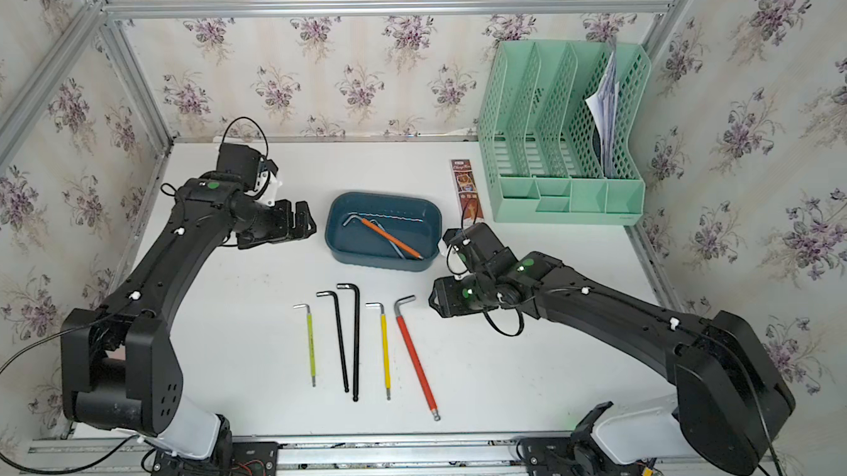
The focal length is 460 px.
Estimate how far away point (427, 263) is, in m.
0.975
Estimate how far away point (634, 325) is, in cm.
49.2
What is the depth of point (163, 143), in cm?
123.9
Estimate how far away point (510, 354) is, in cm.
86.7
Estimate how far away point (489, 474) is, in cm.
74.3
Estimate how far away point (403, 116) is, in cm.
123.8
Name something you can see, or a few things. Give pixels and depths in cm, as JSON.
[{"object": "long black hex key", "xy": [358, 289], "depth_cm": 94.5}, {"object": "red handled hex key", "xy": [417, 367], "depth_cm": 84.8}, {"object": "orange handled hex key", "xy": [365, 221], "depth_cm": 105.0}, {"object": "yellow handled hex key", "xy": [383, 326], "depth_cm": 90.2}, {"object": "green handled hex key", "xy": [309, 316], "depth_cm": 91.6}, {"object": "mint green file organizer", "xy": [563, 135], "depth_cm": 124.2}]
